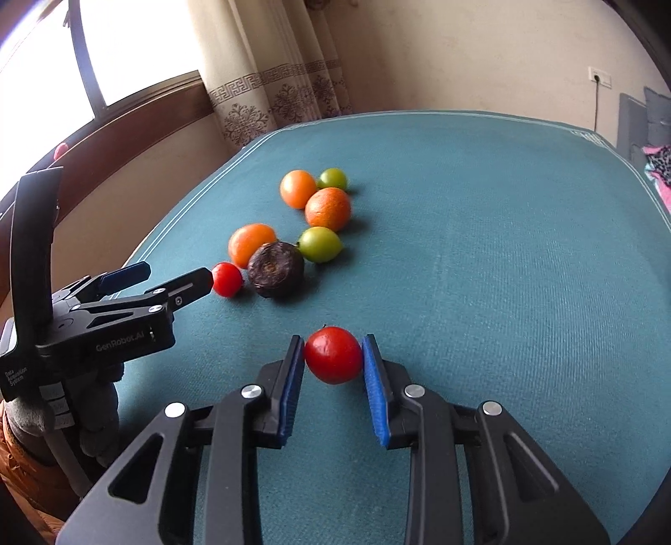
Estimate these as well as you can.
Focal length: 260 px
For the red tomato seen at 334,358 to reach the location of the green fruit seen at 320,245, what distances along the camera's left/right, up/down and forward/back are needed? (in mm) Count right and down and forward as positive. Answer in JSON.
=> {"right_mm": -10, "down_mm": -60, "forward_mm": 72}
Compared to the orange fruit seen at 250,237, is the red tomato seen at 334,358 down or up on screen? Answer in JSON.
=> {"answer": "down"}
Is the width of the green fruit seen at 320,245 greater than 15 mm? Answer in JSON.
=> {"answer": true}
is a 40 mm opening between the fingers wide enough for the red tomato seen at 334,358? Answer in JSON.
=> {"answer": true}
To reach the red tomato seen at 334,358, which is stationary, would the orange fruit seen at 250,237 move closer to the camera or farther from the camera? Answer in JSON.
=> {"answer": "closer"}
